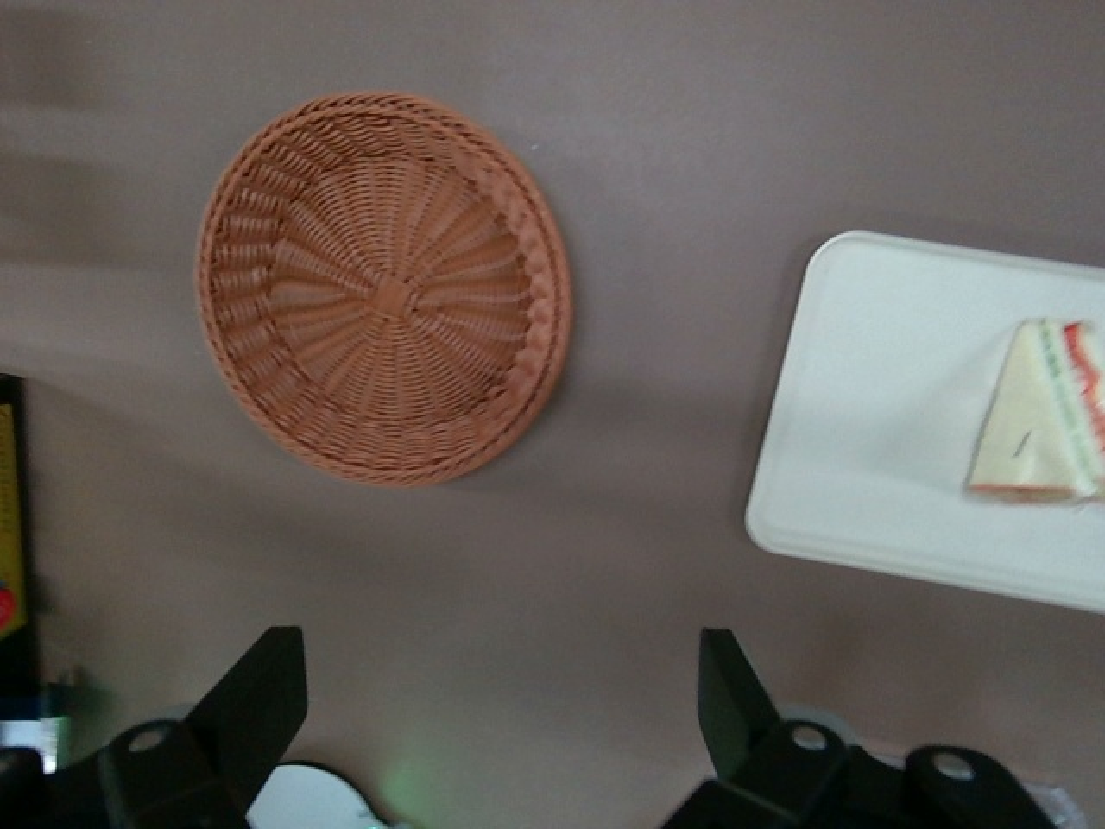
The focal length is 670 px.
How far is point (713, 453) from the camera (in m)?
0.56
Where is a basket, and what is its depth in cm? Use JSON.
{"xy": [385, 289], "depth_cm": 54.2}
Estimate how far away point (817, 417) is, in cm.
54.5
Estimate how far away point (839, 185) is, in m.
0.50
